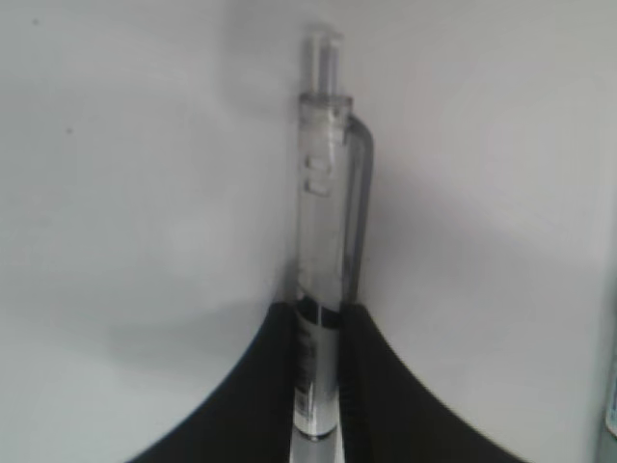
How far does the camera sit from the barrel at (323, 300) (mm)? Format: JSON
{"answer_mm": 105}
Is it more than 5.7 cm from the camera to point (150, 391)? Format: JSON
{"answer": true}
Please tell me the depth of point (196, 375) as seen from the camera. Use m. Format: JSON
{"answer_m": 0.120}
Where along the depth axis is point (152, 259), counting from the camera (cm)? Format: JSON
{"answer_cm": 10.7}
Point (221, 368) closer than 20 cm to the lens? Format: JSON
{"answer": true}
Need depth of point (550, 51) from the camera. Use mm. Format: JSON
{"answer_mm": 91}
